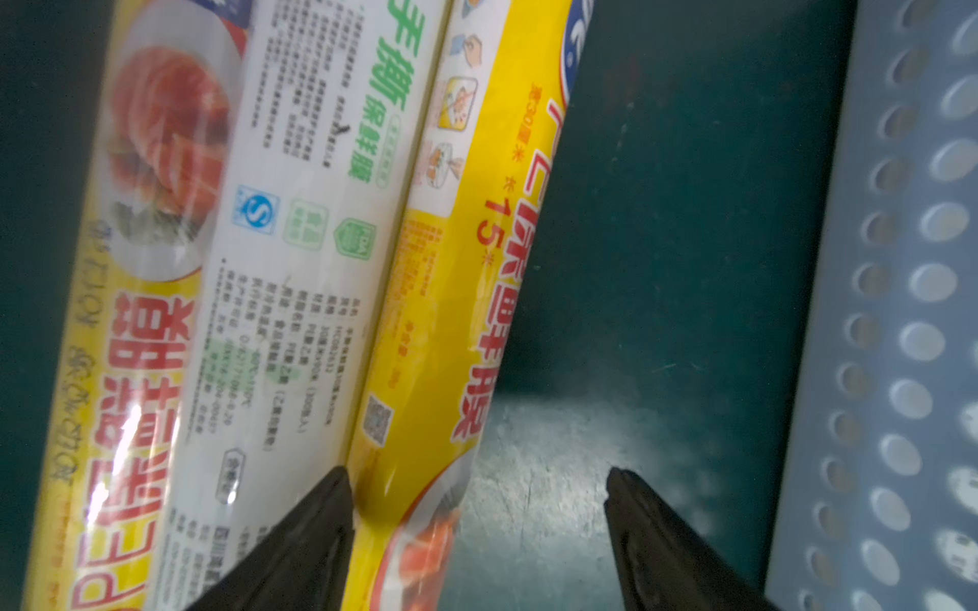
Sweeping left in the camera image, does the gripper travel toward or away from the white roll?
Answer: Toward.
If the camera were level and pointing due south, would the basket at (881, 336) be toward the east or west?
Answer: West.
